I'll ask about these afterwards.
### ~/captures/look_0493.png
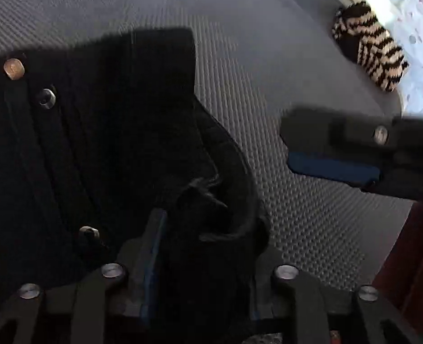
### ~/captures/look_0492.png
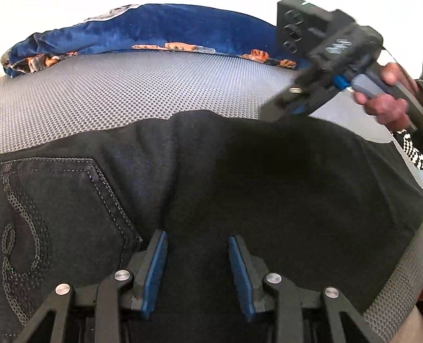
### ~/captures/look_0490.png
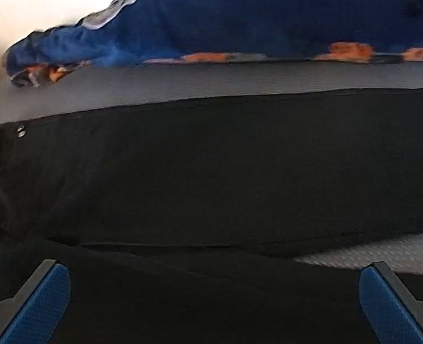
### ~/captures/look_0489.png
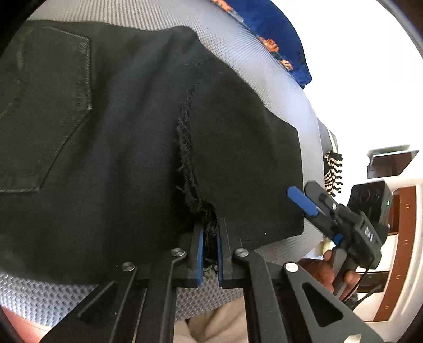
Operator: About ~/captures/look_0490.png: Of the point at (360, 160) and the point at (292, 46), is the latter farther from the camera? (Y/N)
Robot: Y
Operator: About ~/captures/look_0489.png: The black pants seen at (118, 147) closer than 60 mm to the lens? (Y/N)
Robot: N
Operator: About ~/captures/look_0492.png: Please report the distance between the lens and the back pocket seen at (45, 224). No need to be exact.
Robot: 90 mm
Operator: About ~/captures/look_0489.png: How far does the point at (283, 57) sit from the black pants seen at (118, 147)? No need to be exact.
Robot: 518 mm
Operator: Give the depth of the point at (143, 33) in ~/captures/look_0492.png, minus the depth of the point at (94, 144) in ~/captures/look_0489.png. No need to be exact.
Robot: 242 mm
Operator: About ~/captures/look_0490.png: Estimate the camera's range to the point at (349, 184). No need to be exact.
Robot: 272 mm
